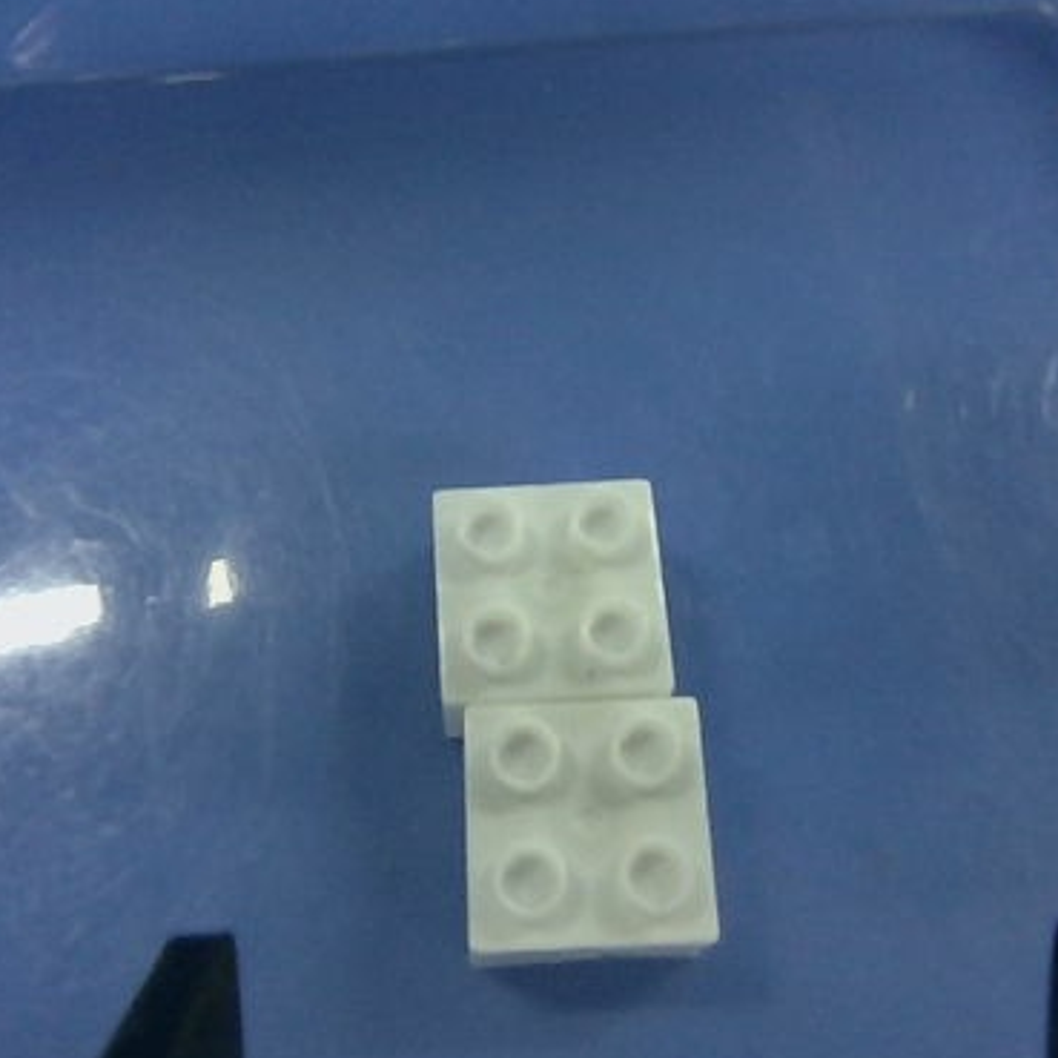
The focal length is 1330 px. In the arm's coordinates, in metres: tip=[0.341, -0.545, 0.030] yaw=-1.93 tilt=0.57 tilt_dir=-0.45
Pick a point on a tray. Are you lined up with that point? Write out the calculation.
Tray: pixel (918, 187)
Where the gripper would land: (618, 995)
Gap right in the picture: about 0.059 m
Gap up in the picture: about 0.138 m
Picture right, in the arm's axes = (cos(yaw), sin(yaw)) = (cos(-1.93), sin(-1.93)) = (-0.352, -0.936)
Picture up, in the arm's axes = (-sin(yaw), cos(yaw)) = (0.936, -0.352)
Move = gap right * picture right + gap up * picture up = 0.059 * (-0.352, -0.936) + 0.138 * (0.936, -0.352) = (0.108, -0.104) m
Goal = tip + move = (0.341, -0.545) + (0.108, -0.104) = (0.449, -0.649) m
Distance to move = sqrt(0.108^2 + (-0.104)^2) = 0.150 m
Lined up (within 0.02 m)? 0.150 >= 0.02, so no
